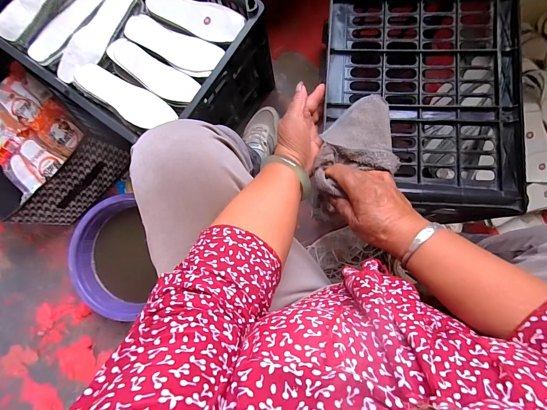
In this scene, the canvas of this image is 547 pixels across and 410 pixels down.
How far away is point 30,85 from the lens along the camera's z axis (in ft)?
2.621

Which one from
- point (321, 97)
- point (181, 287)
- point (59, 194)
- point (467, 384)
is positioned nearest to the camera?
point (467, 384)

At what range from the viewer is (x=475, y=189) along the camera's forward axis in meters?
0.396

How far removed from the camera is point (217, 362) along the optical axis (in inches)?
7.52

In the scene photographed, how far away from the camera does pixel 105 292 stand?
73.0 centimetres

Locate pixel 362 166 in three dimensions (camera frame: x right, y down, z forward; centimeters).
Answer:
(12.7, -5.5, 40.7)

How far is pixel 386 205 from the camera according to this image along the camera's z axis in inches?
12.99

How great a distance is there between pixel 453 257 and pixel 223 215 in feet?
0.782

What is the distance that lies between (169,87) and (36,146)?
18.36 inches

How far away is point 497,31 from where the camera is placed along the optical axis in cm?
42.6

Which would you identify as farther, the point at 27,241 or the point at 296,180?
the point at 27,241

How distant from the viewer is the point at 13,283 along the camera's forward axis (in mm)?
837

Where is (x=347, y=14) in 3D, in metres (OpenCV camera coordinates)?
(0.116, -0.298, 0.447)

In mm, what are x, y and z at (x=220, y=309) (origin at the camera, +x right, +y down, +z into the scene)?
(-43, 85, 234)

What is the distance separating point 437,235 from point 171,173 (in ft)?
0.944

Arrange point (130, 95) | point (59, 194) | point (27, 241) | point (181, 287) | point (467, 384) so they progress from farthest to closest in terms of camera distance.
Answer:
point (27, 241), point (59, 194), point (130, 95), point (181, 287), point (467, 384)

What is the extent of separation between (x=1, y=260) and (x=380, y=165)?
105.1 cm

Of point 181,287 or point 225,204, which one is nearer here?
point 181,287

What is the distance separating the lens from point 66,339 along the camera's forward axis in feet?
2.652

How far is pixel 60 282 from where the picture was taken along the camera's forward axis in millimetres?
784

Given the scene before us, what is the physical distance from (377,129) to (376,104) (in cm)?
3.7

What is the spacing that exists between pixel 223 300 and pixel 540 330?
10.38 inches

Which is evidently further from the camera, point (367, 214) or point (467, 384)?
point (367, 214)
